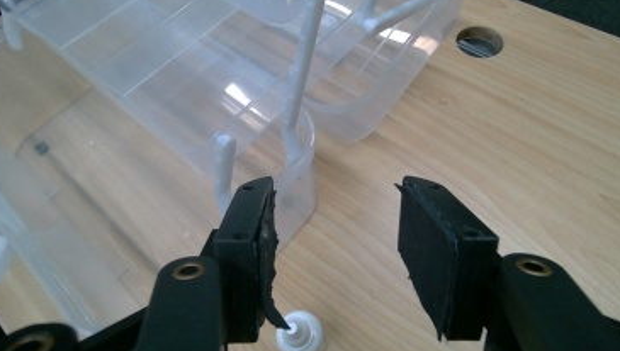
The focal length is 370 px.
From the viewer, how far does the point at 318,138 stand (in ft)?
1.198

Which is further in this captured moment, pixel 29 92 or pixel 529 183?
pixel 29 92

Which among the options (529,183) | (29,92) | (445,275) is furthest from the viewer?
(29,92)

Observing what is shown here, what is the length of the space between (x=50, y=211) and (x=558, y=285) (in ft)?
1.350

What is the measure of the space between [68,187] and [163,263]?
13.9 centimetres

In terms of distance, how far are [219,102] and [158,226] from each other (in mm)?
143

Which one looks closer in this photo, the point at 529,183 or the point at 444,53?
the point at 529,183

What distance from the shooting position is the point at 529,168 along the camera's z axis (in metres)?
0.329

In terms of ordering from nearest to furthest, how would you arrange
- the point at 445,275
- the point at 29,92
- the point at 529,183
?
the point at 445,275, the point at 529,183, the point at 29,92

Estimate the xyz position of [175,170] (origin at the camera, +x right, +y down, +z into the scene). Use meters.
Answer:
(-0.131, -0.005, 0.360)

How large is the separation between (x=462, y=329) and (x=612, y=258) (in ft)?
0.971

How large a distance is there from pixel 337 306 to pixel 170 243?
15.4cm

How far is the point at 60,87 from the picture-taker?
1.424 ft

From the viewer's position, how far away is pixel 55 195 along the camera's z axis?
359 millimetres

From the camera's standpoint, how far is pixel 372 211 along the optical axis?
1.057 ft

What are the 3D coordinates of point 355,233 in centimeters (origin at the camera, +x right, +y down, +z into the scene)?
(3.9, 4.9, 31.4)

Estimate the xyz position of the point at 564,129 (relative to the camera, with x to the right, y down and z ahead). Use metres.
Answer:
(0.238, -0.043, 0.345)

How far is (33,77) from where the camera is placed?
44.7 cm

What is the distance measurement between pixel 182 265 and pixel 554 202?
335 mm

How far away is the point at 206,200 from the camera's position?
1.117ft

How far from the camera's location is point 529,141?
1.123ft

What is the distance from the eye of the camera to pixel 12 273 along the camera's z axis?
323 mm

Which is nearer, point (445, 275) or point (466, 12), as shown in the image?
point (445, 275)
